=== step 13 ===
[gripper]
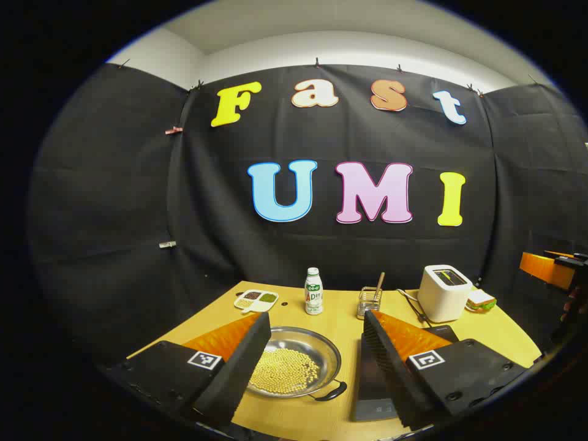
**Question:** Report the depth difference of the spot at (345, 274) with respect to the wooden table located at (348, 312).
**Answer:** About 27.1 cm.

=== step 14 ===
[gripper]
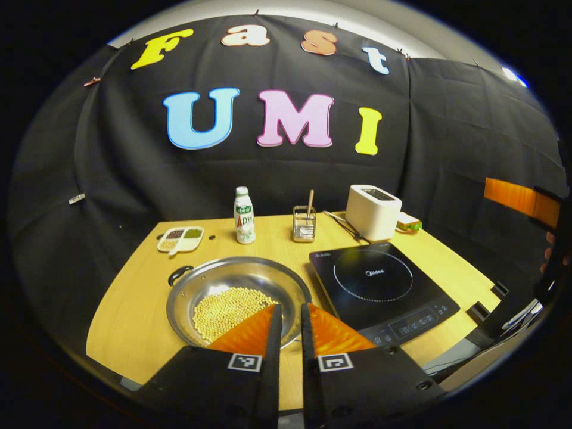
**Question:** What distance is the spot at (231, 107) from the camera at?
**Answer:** Approximately 69.2 cm.

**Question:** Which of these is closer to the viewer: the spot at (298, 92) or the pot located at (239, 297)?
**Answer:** The pot located at (239, 297) is nearer the lens.

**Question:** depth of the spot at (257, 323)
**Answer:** Its depth is about 10.7 cm.

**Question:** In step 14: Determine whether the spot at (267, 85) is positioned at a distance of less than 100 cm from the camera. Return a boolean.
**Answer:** true

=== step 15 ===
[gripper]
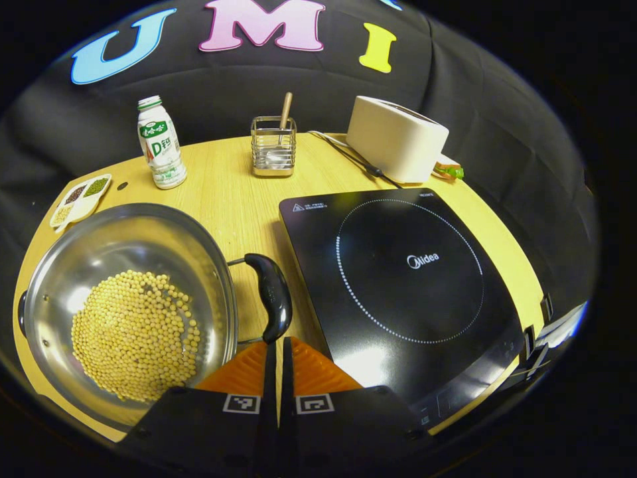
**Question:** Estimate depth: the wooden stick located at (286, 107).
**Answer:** Depth: 32.9 cm.

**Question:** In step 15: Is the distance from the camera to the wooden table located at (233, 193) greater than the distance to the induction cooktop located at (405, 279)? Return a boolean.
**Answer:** true

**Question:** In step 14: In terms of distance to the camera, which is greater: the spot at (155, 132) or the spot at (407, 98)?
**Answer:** The spot at (407, 98) is further away.

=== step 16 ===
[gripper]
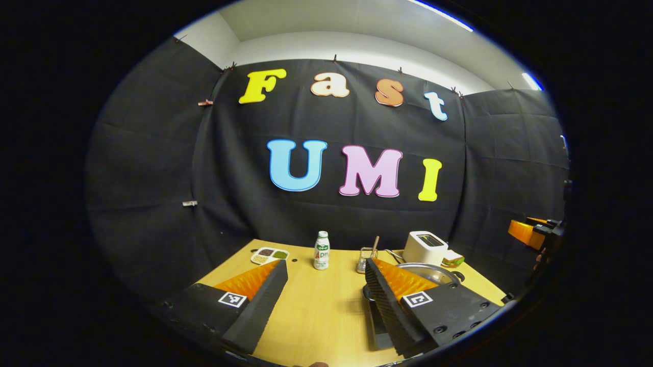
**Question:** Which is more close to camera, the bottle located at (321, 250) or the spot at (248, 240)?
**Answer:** That's the bottle located at (321, 250).

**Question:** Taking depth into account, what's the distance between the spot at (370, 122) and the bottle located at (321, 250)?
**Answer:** Close to 83.3 cm.

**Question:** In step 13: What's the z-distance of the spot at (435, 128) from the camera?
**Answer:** Looks like 70.3 cm.

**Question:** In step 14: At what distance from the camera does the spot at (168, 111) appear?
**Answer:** The camera is 60.0 cm from the spot at (168, 111).

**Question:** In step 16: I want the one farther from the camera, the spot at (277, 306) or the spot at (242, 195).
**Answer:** The spot at (242, 195) is the farther one.

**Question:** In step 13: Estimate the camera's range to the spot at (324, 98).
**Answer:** Somewhere near 84.2 cm.

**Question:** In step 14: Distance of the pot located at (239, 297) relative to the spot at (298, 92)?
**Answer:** About 94.3 cm.

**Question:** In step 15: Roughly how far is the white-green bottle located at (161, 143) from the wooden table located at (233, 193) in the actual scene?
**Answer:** Around 16.2 cm, point to point.

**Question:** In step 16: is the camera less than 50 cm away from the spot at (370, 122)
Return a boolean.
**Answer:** false

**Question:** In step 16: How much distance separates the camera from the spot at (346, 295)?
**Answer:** Roughly 44.8 cm from the viewpoint.

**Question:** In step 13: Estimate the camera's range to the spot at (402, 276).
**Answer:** Looks like 81.8 cm.

